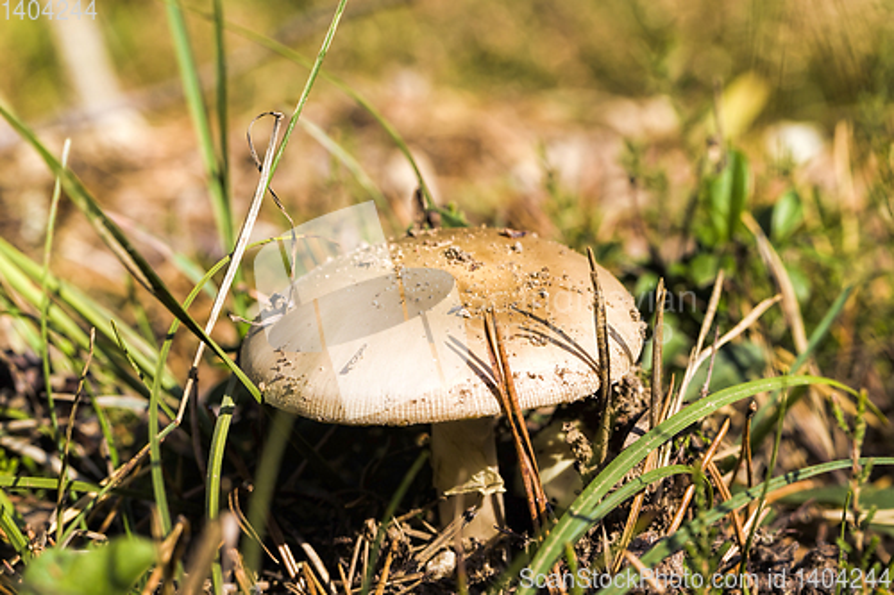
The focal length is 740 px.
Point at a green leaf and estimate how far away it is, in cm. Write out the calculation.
Position in the image: (728, 197)
Edges: (717, 243), (737, 150)
Size in the image = sqrt((737 - 717)**2 + (243 - 150)**2) = 95 px
Actual size ~ 2.5 cm
Depth = focal length * actual size / size in the image = 740 * 2.5 / 95 = 19.5 cm
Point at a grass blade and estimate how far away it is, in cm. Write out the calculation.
Position in the image: (640, 451)
Edges: (522, 590), (830, 379)
Size in the image = sqrt((830 - 522)**2 + (590 - 379)**2) = 373 px
Actual size ~ 6.1 cm
Depth = focal length * actual size / size in the image = 740 * 6.1 / 373 = 12.1 cm
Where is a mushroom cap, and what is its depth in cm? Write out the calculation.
Position in the image: (438, 329)
Edges: (242, 354), (635, 308)
Size in the image = sqrt((635 - 242)**2 + (354 - 308)**2) = 396 px
Actual size ~ 6.8 cm
Depth = focal length * actual size / size in the image = 740 * 6.8 / 396 = 12.7 cm
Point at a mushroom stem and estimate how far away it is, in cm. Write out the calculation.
Position in the image: (467, 476)
Edges: (456, 422), (483, 542)
Size in the image = sqrt((483 - 456)**2 + (542 - 422)**2) = 123 px
Actual size ~ 2.4 cm
Depth = focal length * actual size / size in the image = 740 * 2.4 / 123 = 14.4 cm
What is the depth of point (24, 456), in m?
0.17
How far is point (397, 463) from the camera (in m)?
0.16
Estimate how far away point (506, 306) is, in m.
0.13
